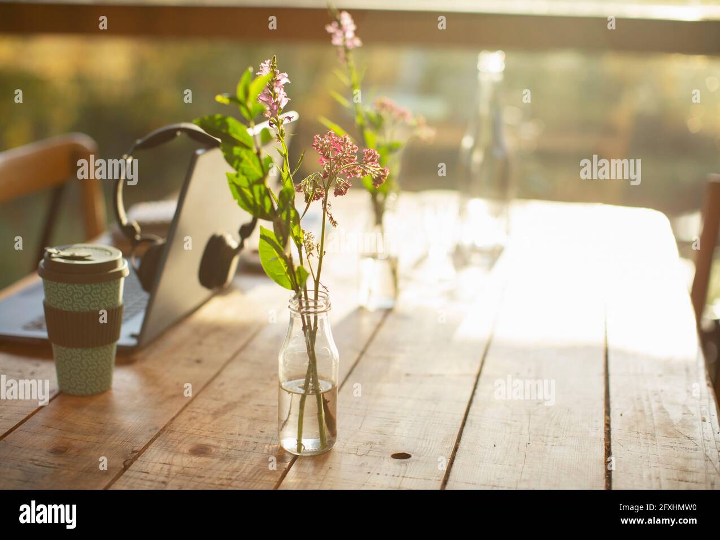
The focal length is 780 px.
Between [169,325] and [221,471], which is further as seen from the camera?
[169,325]

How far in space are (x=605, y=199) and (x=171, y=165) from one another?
91.0 inches

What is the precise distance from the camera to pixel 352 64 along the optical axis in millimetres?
1217

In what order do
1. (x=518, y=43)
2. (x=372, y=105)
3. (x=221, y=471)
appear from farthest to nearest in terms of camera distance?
(x=518, y=43), (x=372, y=105), (x=221, y=471)

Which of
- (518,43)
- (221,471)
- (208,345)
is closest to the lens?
(221,471)

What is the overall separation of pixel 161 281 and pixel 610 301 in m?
0.79

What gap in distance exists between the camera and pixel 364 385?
3.41 feet

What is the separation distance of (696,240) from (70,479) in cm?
164

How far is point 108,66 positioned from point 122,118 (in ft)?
0.98

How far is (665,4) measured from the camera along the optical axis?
2.07m

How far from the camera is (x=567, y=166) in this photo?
14.6ft

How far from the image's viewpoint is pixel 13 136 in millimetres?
3994

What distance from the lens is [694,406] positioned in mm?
996

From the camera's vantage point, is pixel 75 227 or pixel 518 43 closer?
pixel 518 43

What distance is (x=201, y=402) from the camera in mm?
976

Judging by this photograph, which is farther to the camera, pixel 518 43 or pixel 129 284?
pixel 518 43

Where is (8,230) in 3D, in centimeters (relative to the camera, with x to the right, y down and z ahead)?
(-188, -21, 419)

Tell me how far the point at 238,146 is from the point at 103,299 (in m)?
0.31

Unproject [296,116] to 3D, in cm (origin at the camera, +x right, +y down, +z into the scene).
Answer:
(-7, -16, 84)

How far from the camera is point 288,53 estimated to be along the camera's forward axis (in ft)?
15.5

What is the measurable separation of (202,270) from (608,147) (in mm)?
3164

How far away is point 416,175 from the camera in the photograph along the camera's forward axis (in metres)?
4.49

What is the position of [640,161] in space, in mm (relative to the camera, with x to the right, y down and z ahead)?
(1522, -587, 4254)
